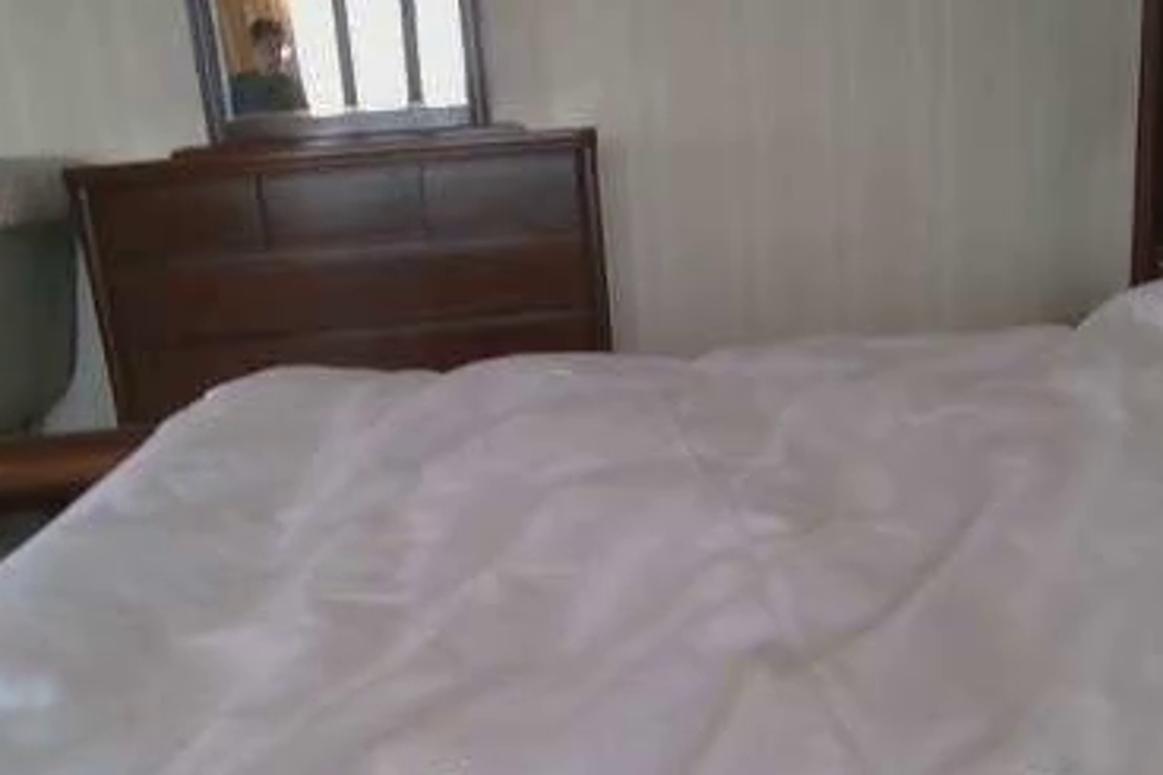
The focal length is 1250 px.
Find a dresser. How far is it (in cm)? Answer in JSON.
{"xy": [437, 251], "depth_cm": 285.4}
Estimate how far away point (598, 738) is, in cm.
54.3
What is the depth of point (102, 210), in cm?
272.6
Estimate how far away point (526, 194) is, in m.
2.855
